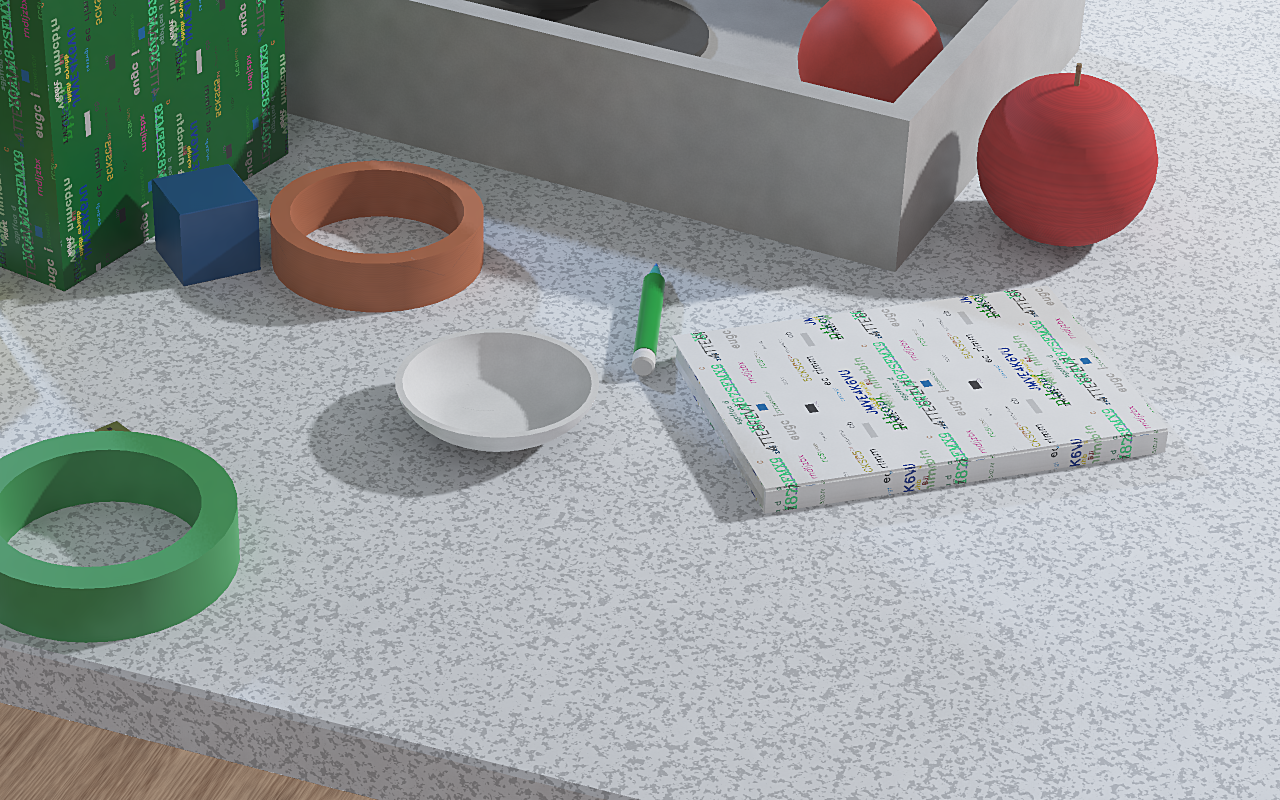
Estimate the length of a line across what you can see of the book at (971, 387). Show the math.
Real size: about 17.3 cm
Edge pixels: (711, 425), (1116, 367)
Size in the image = sqrt((1116 - 711)^2 + (425 - 367)^2) = 409 px
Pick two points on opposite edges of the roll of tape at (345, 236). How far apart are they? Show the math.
Real size: about 9.1 cm
Edge pixels: (271, 236), (483, 236)
Size in the image = 483 - 271 = 212 px
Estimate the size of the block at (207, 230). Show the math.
Real size: about 4.9 cm
Edge pixels: (196, 170), (217, 278)
Size in the image = sqrt((217 - 196)^2 + (278 - 170)^2) = 110 px
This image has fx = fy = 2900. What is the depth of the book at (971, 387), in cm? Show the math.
Distance = focal length * real size / size in the image = 2900 * 17.3 / 409 = 122.7 cm
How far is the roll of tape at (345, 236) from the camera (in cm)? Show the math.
Distance = focal length * real size / size in the image = 2900 * 9.1 / 212 = 124.5 cm
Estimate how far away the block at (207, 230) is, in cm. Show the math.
Distance = focal length * real size / size in the image = 2900 * 4.9 / 110 = 129.2 cm
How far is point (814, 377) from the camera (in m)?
1.19
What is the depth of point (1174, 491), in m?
1.15
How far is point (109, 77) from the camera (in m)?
1.23
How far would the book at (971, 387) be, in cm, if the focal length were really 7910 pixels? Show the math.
Distance = focal length * real size / size in the image = 7910 * 17.3 / 409 = 334.6 cm
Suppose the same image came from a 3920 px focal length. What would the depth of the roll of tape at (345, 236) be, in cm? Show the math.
Distance = focal length * real size / size in the image = 3920 * 9.1 / 212 = 168.3 cm
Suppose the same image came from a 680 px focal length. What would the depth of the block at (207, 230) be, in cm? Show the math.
Distance = focal length * real size / size in the image = 680 * 4.9 / 110 = 30.3 cm
